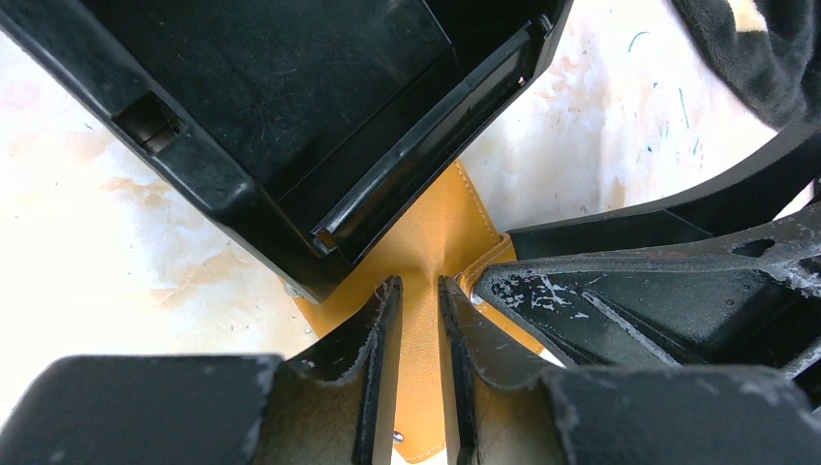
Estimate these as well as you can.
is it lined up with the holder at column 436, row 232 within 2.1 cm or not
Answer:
Yes.
